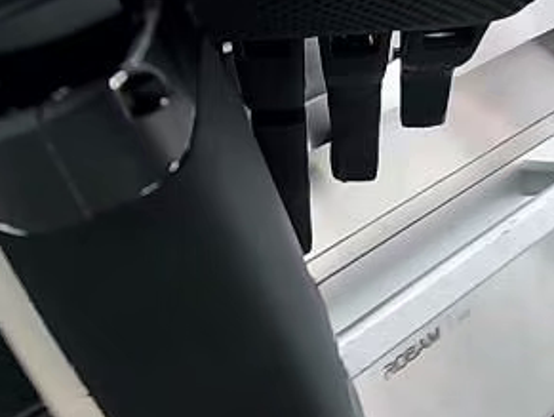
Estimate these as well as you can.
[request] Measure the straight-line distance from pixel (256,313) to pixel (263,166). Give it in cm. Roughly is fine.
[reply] About 2 centimetres apart.
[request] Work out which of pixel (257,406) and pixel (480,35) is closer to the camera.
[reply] Should be pixel (257,406).
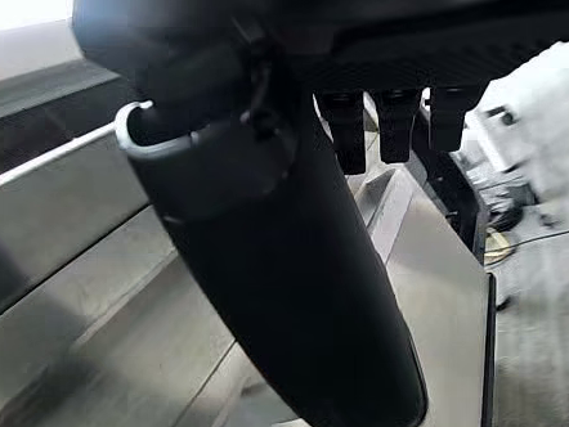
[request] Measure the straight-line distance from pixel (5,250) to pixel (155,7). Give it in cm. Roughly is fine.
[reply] About 5 centimetres apart.
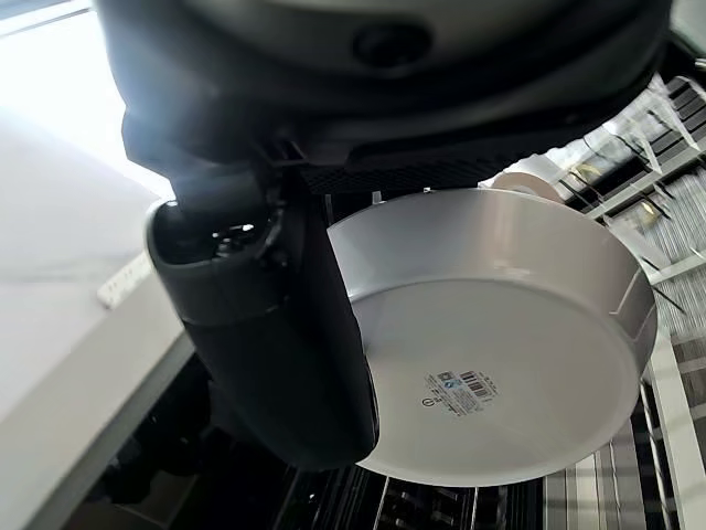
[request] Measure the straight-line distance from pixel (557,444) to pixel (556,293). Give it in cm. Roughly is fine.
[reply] About 9 centimetres apart.
